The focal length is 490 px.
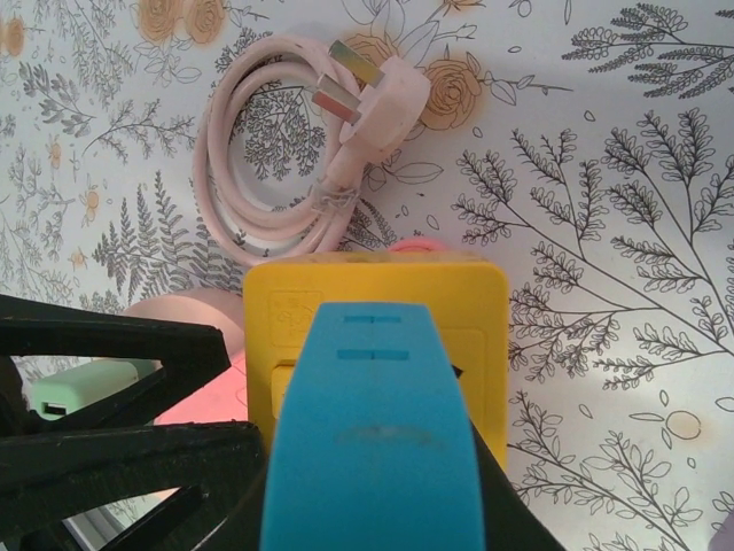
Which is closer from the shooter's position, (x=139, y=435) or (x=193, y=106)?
(x=139, y=435)

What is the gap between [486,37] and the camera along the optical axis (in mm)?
180

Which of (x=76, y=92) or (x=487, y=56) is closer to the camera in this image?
(x=487, y=56)

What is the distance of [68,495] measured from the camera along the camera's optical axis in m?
0.085

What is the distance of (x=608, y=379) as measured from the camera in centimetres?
16.7

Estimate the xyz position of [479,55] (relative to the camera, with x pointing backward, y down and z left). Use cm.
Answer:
(-18.2, -8.0, -4.1)

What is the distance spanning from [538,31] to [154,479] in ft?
0.581

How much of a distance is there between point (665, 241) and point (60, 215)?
1.199 ft

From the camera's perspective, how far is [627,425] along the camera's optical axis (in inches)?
6.50

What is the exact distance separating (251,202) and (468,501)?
0.213 meters

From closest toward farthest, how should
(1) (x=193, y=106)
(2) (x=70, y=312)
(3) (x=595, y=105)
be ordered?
(2) (x=70, y=312)
(3) (x=595, y=105)
(1) (x=193, y=106)

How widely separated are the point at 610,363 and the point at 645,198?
54mm

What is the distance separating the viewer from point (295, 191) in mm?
230

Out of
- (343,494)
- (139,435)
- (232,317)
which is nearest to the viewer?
(343,494)

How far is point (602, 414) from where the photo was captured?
169 millimetres

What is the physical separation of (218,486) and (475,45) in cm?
16.8

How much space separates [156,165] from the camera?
0.922ft

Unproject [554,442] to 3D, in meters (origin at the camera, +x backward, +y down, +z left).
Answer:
(-0.178, 0.059, -0.066)

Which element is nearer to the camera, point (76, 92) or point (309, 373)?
point (309, 373)

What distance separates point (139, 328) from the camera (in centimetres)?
13.2

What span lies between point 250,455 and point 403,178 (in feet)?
0.424

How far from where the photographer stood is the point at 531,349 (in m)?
0.180

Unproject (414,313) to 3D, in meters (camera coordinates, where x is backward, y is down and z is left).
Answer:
(-0.079, 0.006, -0.007)
